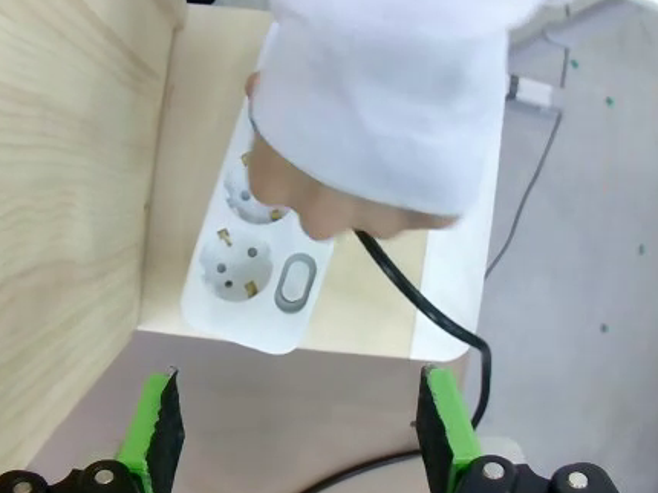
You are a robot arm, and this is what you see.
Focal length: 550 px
Let me know the depth of the power strip seen at (254, 264). Tell me briefly. Answer: Estimated at 286 mm.
Let me know the depth of the spot at pixel (289, 218). Tell me briefly. Answer: Estimated at 287 mm.
Let me know the depth of the spot at pixel (259, 323). Tell me briefly. Answer: Estimated at 288 mm.
Let me know the depth of the spot at pixel (185, 261). Tell me briefly. Answer: Estimated at 321 mm.
Let me know the depth of the spot at pixel (55, 5). Tell me briefly. Answer: Estimated at 134 mm.
Let me know the depth of the spot at pixel (589, 16). Tell me briefly. Answer: Estimated at 711 mm.
What's the camera's distance to the spot at pixel (501, 371)? Answer in a sentence. Answer: It's 1392 mm away.
I want to know how far the spot at pixel (545, 299) is from the camera. Tell me briefly. Answer: Depth: 1385 mm.
